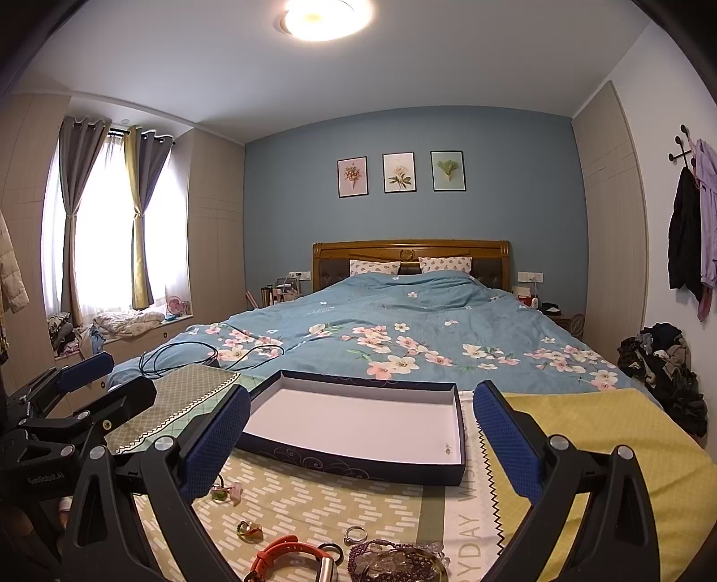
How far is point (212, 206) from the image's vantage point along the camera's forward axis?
2.41 metres

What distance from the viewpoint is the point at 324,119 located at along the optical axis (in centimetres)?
238.7

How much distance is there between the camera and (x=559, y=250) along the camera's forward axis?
1993mm

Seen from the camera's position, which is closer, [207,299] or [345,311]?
[345,311]

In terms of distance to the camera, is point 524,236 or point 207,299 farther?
point 207,299

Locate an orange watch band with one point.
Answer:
(287, 553)

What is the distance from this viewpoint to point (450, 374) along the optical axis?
0.66 metres

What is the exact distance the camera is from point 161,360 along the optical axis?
32.23 inches

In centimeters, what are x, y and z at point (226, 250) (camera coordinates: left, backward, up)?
(143.6, -267.2, 64.9)

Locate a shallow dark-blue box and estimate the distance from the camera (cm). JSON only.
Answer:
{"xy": [359, 466], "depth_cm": 24.8}

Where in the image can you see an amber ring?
[250,531]

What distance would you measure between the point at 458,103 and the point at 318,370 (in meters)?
2.69

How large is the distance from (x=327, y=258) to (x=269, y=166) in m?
1.34

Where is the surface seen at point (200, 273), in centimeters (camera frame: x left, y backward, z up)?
(155.7, -236.4, 36.2)

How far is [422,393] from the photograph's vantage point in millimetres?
408

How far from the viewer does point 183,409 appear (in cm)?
36.2

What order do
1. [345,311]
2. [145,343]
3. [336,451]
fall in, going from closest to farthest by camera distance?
[336,451] < [345,311] < [145,343]

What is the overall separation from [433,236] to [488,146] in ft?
3.44

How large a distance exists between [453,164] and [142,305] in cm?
314.9

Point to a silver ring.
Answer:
[356,534]

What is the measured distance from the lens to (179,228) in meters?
2.16
